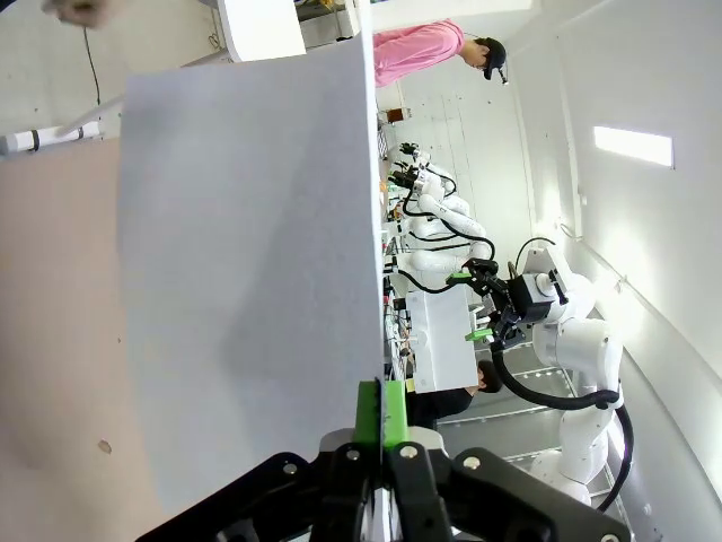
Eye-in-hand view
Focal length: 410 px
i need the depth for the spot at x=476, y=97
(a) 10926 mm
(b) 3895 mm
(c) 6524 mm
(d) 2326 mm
b
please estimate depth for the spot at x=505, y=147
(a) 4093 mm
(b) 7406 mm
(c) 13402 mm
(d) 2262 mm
a
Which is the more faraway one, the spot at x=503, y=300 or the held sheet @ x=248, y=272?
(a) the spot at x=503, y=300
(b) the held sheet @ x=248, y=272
a
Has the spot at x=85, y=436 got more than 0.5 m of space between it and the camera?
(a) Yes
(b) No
b
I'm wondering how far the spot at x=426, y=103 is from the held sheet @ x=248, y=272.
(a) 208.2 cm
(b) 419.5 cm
b
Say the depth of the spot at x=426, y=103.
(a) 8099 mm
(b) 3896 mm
b
